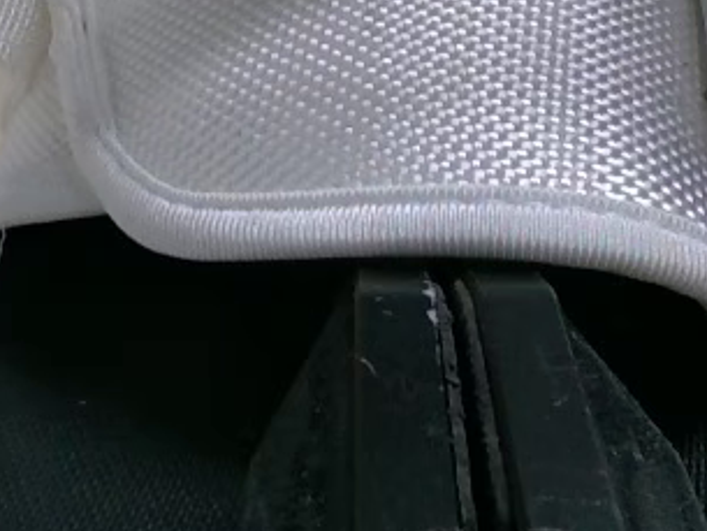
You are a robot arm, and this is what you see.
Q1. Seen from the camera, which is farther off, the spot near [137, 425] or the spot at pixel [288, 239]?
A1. the spot near [137, 425]

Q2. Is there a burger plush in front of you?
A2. No, there isn't.

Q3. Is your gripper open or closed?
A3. Closed, or very nearly so.

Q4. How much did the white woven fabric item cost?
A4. I can't tell its price.

